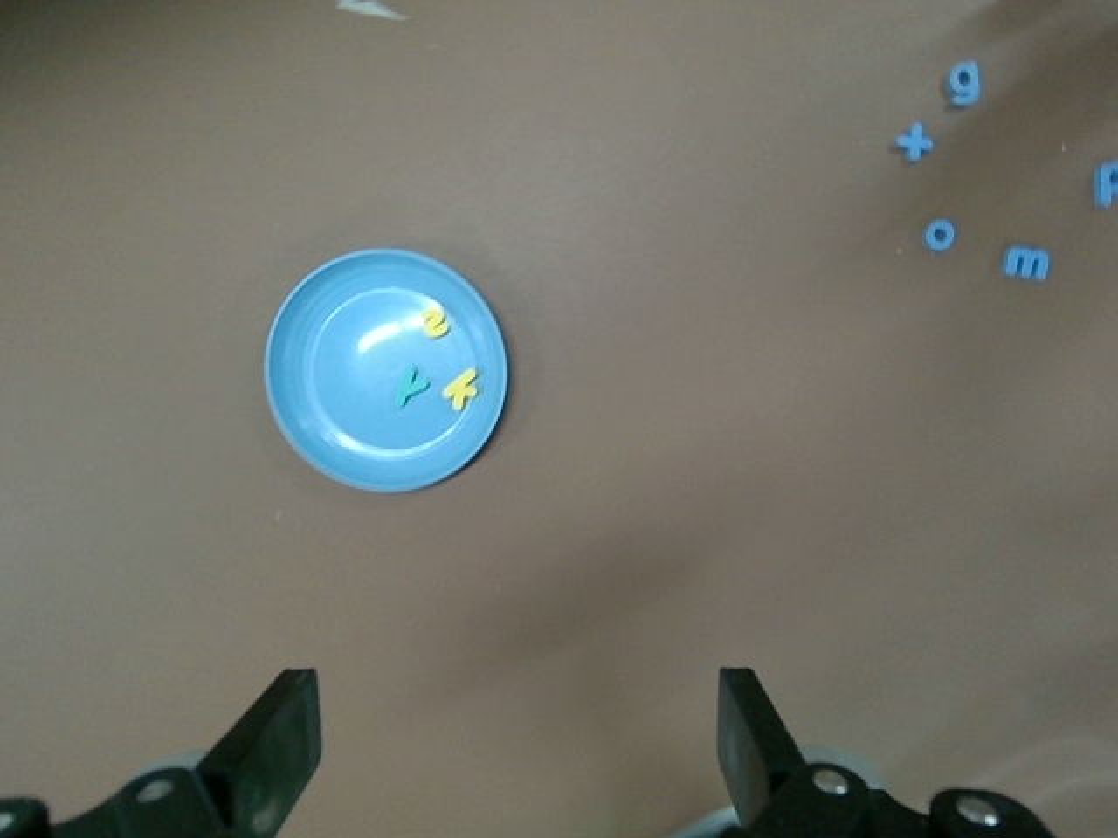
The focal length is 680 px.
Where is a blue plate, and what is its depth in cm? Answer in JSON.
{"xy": [332, 402], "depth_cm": 57.1}
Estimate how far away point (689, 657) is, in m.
0.613
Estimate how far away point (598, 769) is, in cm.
62.3
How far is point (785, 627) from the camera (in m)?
0.613
